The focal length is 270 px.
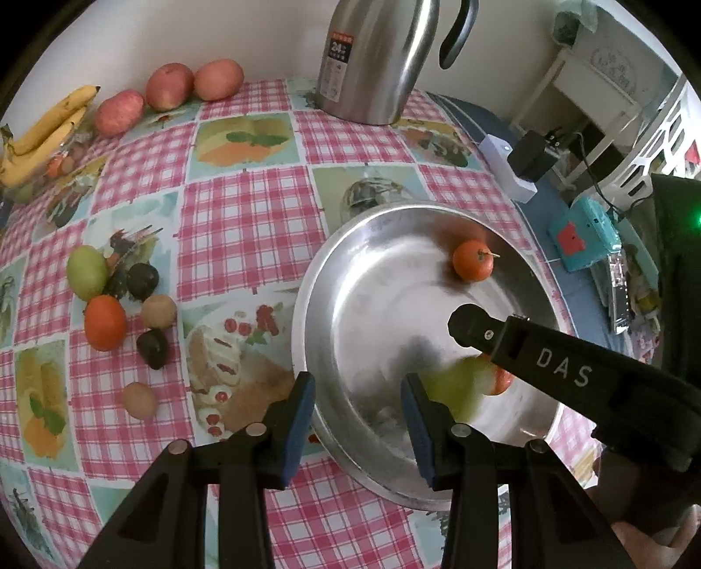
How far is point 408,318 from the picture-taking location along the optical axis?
19.8 cm

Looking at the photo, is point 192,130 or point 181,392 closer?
point 181,392

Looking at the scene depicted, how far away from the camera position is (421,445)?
0.08 metres

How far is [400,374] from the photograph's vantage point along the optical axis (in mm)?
182

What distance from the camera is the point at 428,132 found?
304mm

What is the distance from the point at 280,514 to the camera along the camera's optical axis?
5.13 inches

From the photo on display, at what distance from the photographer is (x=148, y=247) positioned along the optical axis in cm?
17.0

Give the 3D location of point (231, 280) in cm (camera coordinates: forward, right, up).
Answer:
(17.8, -8.9, 2.0)

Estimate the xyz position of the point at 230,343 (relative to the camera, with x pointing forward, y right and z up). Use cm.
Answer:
(16.4, -8.3, -2.4)

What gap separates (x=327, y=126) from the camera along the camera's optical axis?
261mm

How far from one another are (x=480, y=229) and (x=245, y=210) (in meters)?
0.20

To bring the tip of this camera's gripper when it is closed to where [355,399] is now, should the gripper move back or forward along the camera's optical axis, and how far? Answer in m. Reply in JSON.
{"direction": "forward", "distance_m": 0.038}

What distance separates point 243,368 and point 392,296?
0.386 feet

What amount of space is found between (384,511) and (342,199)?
250 millimetres

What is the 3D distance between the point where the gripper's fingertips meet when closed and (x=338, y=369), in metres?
0.04

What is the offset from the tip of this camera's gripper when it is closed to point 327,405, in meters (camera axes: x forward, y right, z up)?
(0.013, -0.016, -0.020)

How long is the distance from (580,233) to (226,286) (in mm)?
388

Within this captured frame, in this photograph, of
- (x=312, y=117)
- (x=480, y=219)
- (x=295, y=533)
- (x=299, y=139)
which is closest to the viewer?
(x=295, y=533)

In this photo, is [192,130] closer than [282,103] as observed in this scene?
Yes

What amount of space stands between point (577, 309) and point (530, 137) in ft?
0.75

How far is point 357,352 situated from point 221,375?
0.09 metres

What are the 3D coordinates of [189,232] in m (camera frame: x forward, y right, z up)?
(0.182, -0.134, 0.061)

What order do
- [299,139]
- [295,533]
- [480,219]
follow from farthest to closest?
[299,139], [480,219], [295,533]

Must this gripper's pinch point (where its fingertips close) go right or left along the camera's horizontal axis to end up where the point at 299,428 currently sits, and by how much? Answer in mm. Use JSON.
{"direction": "left", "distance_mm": 18}

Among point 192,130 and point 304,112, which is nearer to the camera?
point 192,130

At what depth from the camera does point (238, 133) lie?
230 millimetres

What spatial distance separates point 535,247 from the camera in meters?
0.27
